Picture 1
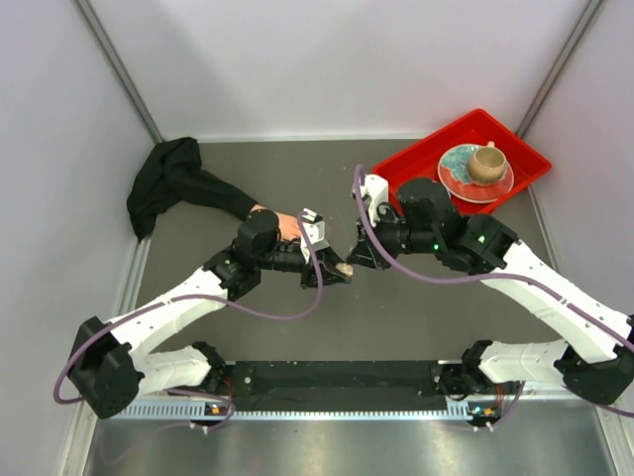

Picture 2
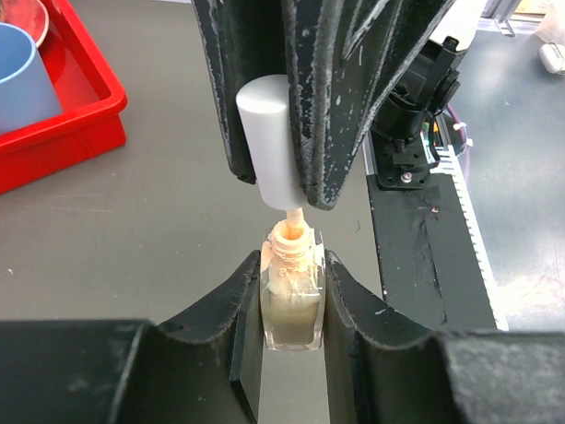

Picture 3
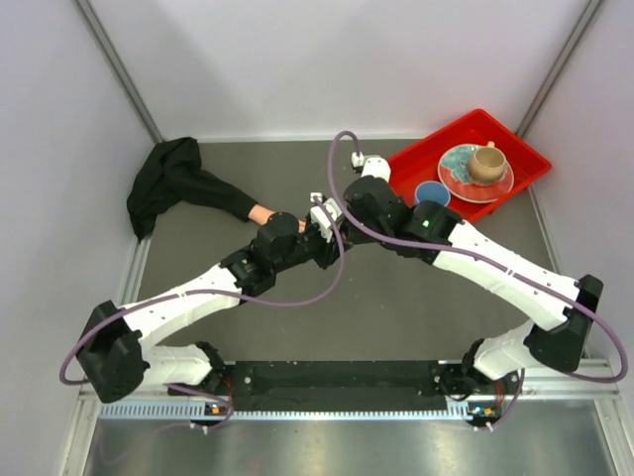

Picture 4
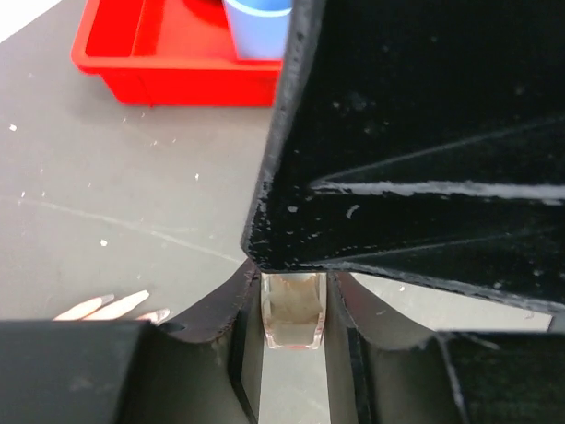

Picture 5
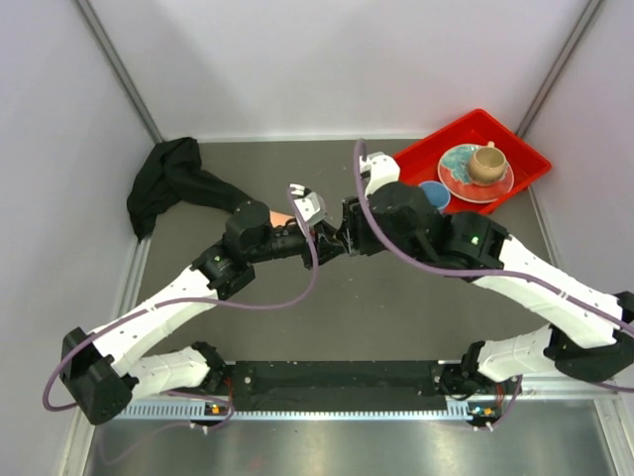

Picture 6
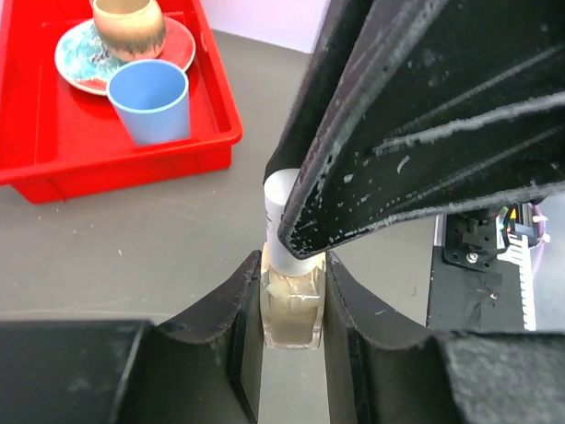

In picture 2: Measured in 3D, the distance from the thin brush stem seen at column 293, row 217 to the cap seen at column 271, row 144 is 3 cm.
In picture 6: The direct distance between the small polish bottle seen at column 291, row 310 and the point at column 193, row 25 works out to 65 cm.
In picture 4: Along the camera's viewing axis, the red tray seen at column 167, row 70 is 35 cm out.
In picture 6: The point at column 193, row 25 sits 63 cm from the camera.
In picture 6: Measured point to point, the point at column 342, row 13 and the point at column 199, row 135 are 49 cm apart.
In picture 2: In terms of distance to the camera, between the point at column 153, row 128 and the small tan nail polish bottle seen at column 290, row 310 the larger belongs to the point at column 153, row 128.
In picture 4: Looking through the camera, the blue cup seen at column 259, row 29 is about 32 cm away.
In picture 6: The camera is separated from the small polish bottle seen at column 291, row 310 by 11 cm.
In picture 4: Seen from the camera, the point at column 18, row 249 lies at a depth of 36 cm.
